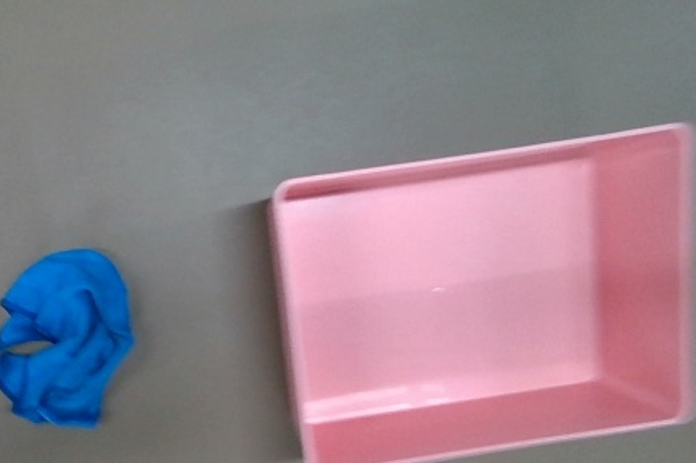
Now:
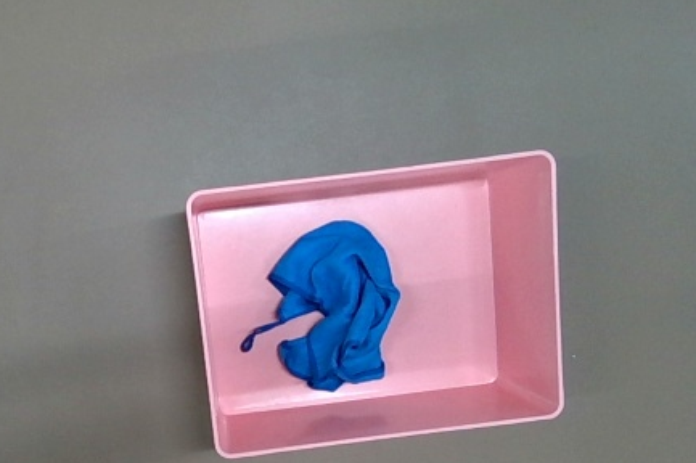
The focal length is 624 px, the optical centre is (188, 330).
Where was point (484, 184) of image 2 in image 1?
[587, 163]
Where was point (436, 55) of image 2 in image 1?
[535, 19]
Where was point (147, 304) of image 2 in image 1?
[215, 306]
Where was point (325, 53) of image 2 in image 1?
[412, 20]
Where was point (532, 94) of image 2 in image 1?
[642, 60]
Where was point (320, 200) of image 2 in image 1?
[406, 185]
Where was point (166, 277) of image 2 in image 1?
[236, 275]
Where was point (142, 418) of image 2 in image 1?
[211, 431]
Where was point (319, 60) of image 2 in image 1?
[405, 28]
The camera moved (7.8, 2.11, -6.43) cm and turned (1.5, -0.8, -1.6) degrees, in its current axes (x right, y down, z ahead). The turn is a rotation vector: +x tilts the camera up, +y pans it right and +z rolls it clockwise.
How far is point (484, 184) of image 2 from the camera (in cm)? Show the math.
Same point in image 1: (587, 163)
Lens distortion: small
With the camera's turn undone = (587, 163) rotated by (-1.5, 0.8, 1.6) degrees = (601, 190)
Parallax in x = 601 - 484 = 117 px
Pixels from centre = 601 - 188 = 413 px
Depth = (focal length × move right - pixels from centre × move ahead) / parallax = (624 × 7.8 - 413 × (-6.43)) / 117 = (4867.2 - (-2655.59)) / 117 = 7522.79 / 117 = 64.3 cm
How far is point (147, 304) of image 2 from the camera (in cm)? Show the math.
Same point in image 1: (215, 306)
Lens distortion: small
With the camera's turn undone = (215, 306) rotated by (-1.5, 0.8, 1.6) degrees = (224, 323)
Parallax in x = 224 - 147 = 77 px
Pixels from centre = 224 - 188 = 36 px
Depth = (focal length × move right - pixels from centre × move ahead) / parallax = (624 × 7.8 - 36 × (-6.43)) / 77 = (4867.2 - (-231.48)) / 77 = 5098.68 / 77 = 66.2 cm
